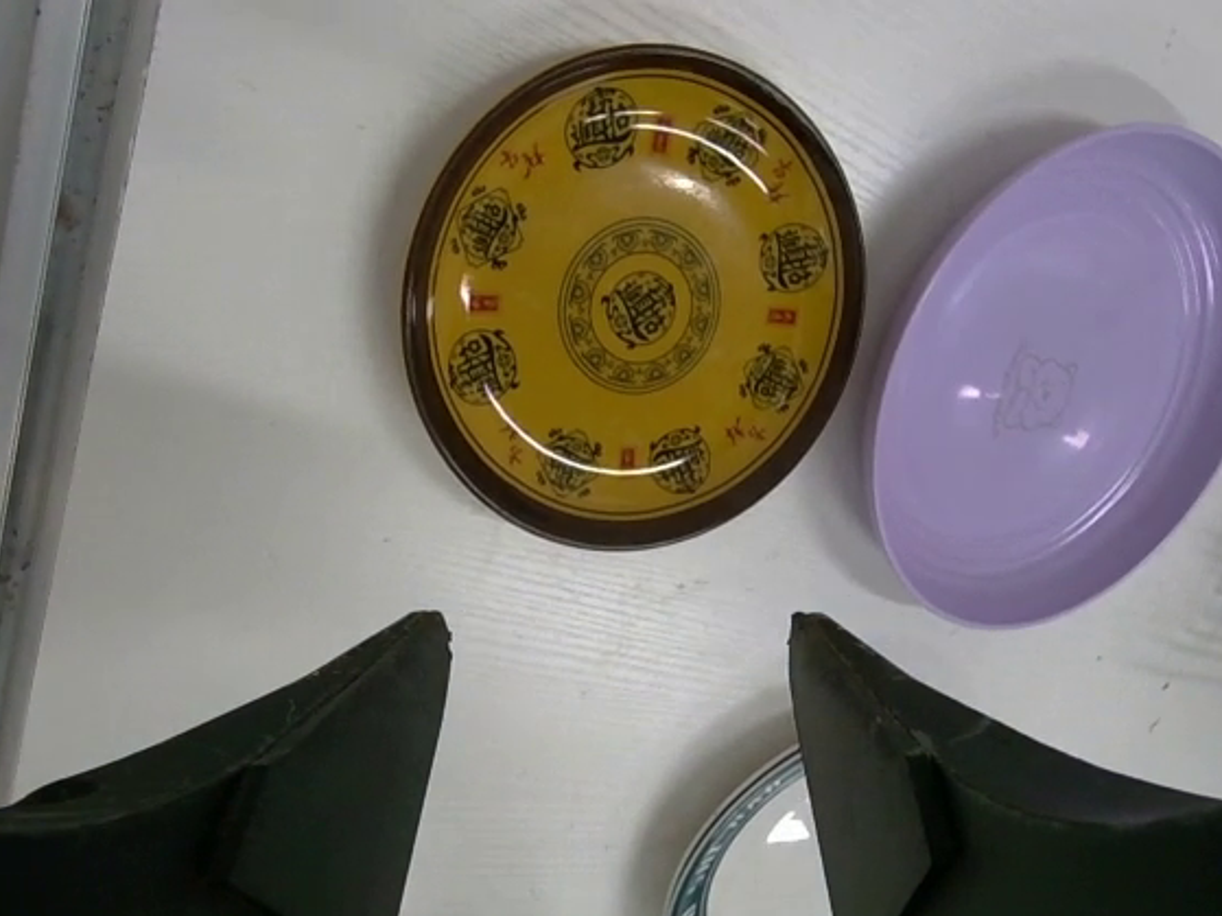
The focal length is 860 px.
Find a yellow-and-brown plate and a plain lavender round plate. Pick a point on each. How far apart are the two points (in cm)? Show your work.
Yellow-and-brown plate: pixel (632, 289), depth ≈ 26.5 cm
Plain lavender round plate: pixel (1081, 339), depth ≈ 34.5 cm
Difference in the image plane ≈ 18.1 cm
Depth difference = 34.5 - 26.5 = 8.0 cm
Distance = √(difference in the image plane² + depth difference²) = √(18.1² + 8.0²) = 19.8 cm
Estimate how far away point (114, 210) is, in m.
0.212
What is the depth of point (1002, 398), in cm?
34.1
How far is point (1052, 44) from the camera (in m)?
0.290
